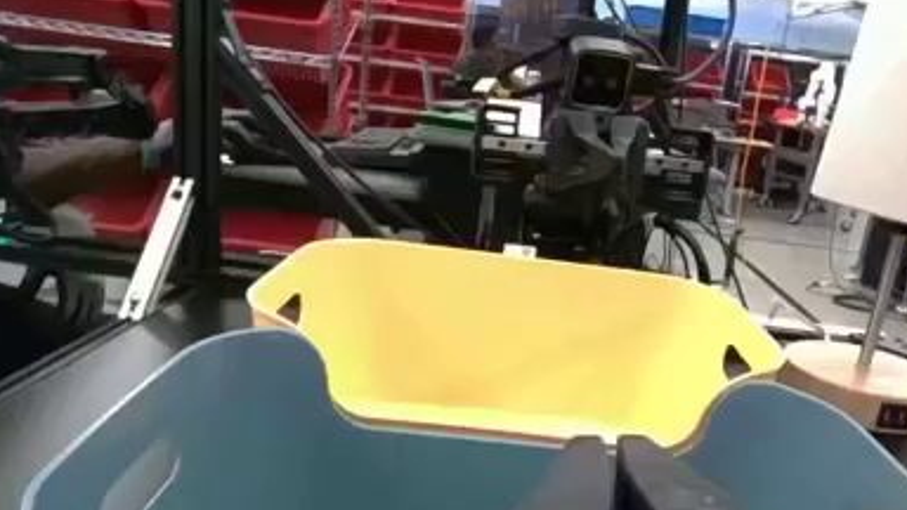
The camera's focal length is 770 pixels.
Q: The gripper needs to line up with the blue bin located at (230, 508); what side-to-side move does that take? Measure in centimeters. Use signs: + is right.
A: -13.9
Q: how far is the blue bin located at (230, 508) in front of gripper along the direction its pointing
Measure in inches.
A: 7.3
